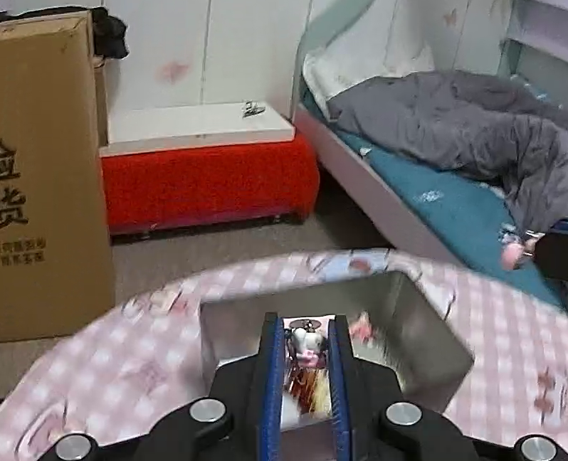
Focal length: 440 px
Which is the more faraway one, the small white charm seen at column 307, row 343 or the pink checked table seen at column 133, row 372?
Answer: pink checked table
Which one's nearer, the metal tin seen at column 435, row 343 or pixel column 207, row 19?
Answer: metal tin seen at column 435, row 343
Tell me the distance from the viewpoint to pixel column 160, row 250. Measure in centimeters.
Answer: 151.0
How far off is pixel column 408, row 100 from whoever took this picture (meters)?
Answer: 1.465
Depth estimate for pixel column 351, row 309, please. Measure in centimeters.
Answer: 30.5
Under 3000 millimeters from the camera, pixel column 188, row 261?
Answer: yes
